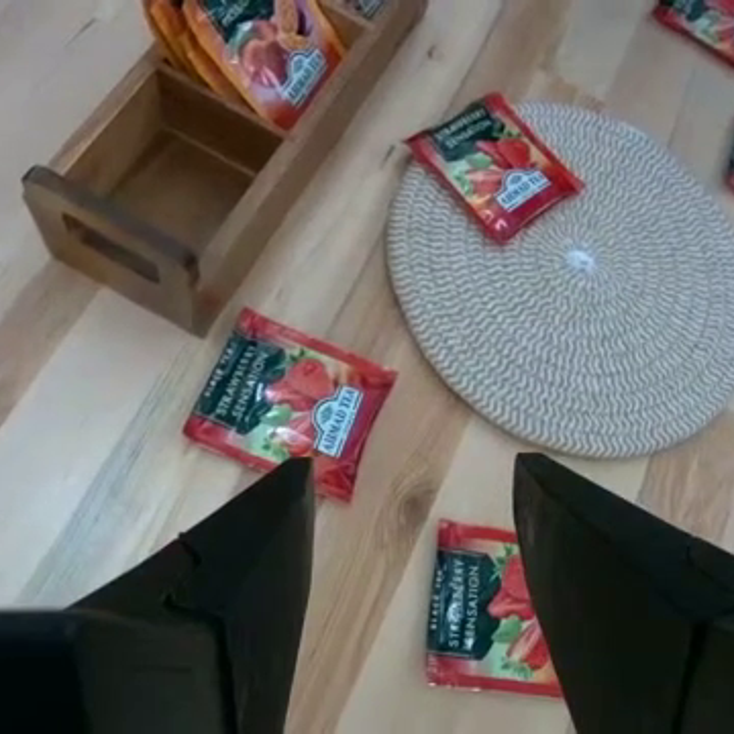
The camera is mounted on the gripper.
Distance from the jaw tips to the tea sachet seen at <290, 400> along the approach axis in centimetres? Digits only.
17

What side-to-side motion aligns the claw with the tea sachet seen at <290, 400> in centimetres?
4 left

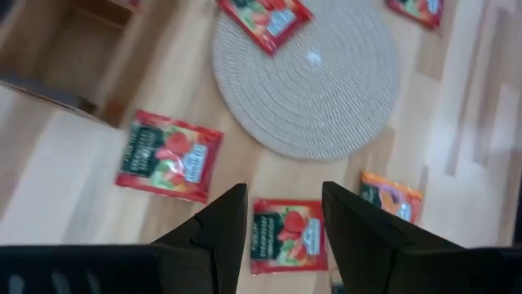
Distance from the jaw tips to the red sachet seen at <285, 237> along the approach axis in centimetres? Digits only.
10

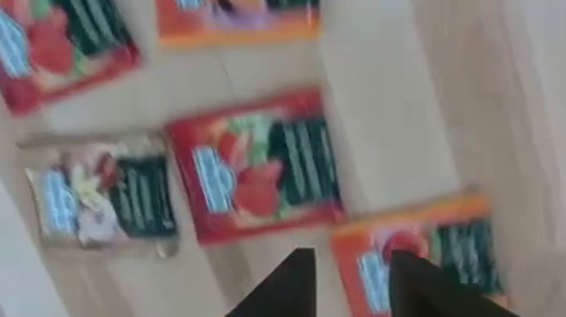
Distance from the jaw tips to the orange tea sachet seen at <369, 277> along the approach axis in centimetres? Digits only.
13

